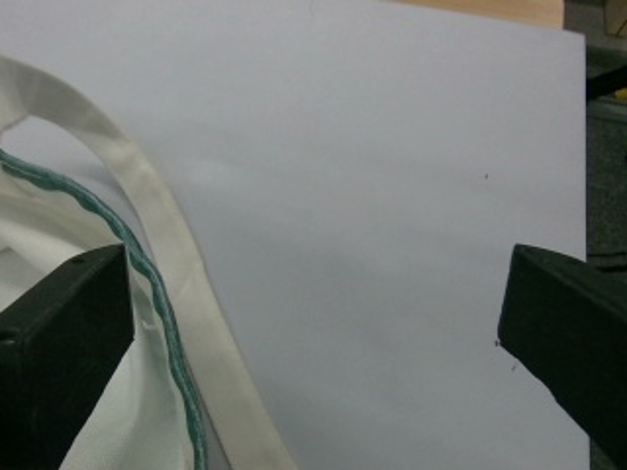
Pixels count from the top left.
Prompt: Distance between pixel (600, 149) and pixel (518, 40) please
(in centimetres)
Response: roughly 95 cm

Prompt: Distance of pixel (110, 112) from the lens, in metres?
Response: 0.28 m or so.

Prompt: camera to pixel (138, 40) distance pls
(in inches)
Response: Maybe 13 in.

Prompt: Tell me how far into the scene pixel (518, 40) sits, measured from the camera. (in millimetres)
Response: Looks like 321 mm.

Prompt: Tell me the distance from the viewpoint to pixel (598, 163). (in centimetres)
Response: I'd say 107 cm.

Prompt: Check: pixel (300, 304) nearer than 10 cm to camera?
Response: Nope

